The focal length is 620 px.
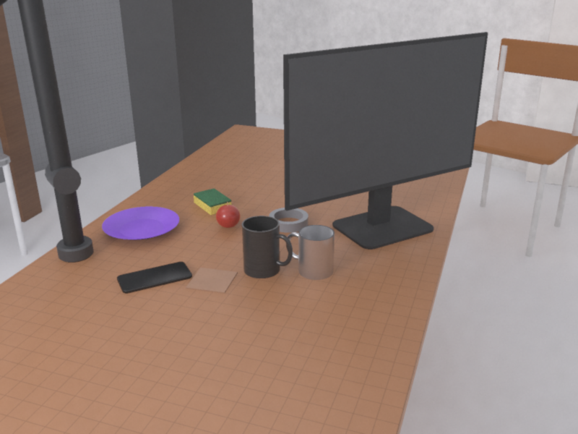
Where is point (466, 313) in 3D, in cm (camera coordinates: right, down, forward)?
(67.2, 36.5, 236.5)

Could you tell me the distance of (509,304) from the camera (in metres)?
2.42

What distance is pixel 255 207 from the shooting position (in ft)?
5.65

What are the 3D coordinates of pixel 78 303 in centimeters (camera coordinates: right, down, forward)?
(-43.6, 17.9, 129.3)

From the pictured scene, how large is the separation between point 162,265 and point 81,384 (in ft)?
1.31

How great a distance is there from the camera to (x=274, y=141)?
224.5 centimetres

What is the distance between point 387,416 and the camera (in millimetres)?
992

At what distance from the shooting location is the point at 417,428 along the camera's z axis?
1.83 m

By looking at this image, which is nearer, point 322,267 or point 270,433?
point 270,433

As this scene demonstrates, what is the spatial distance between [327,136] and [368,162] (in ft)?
0.47

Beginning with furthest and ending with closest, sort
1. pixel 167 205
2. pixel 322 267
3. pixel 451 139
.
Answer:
pixel 167 205
pixel 451 139
pixel 322 267

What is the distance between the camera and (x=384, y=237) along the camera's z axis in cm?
153.2

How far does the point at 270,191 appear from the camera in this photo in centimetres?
182.7

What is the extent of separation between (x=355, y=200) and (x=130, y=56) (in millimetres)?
1163

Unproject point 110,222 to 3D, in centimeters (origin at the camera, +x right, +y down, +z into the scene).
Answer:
(-45.8, 1.4, 160.7)

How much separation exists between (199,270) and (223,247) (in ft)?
0.41

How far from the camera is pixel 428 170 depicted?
1.60 meters

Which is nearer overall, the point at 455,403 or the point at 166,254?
the point at 166,254

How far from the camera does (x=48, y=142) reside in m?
1.34

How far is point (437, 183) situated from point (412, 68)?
20.22 inches

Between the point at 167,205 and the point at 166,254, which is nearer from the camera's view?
the point at 166,254

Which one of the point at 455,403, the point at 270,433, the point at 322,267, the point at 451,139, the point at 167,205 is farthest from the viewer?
the point at 455,403

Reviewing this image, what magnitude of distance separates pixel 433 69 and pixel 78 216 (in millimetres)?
898
